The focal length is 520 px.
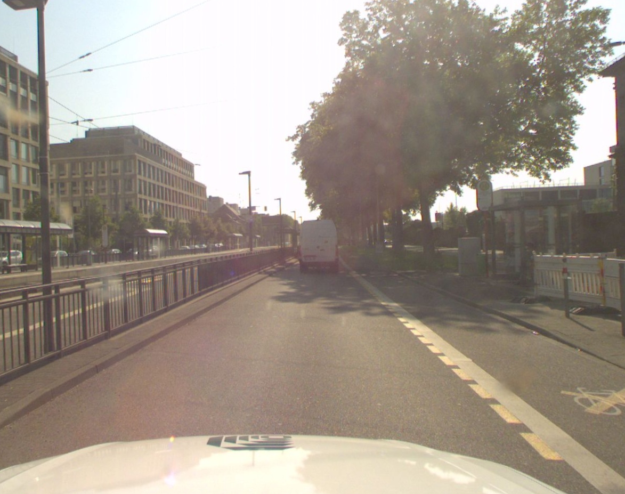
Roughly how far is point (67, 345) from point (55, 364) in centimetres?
51

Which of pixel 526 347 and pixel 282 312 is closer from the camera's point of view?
pixel 526 347

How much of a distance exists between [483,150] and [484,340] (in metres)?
30.2

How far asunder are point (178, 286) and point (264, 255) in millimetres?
15518

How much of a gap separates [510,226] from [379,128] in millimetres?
10853

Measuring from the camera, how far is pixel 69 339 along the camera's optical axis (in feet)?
24.5

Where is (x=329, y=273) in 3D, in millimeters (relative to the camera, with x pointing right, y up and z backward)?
(624, -1258, -25280)

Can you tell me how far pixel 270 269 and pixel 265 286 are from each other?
9499 millimetres

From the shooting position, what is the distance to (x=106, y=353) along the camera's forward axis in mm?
6377

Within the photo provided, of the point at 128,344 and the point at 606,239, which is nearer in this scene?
the point at 128,344

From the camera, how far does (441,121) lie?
86.2ft

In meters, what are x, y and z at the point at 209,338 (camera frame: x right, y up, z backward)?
(-1.67, -1.43, -8.07)

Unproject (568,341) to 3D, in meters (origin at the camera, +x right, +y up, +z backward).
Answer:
(3.75, -1.40, -8.40)

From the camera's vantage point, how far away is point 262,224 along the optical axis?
134 feet

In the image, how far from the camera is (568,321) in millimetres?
9743

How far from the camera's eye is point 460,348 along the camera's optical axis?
25.5 ft

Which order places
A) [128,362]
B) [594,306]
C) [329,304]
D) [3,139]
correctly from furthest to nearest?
[3,139], [329,304], [594,306], [128,362]

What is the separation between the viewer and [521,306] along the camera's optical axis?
11.8 m

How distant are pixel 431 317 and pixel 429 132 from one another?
1601 centimetres

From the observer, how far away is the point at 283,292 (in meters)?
15.9

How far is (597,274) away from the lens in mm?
11123

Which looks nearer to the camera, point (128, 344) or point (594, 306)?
point (128, 344)

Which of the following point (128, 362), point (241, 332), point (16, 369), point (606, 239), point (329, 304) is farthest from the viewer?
point (606, 239)
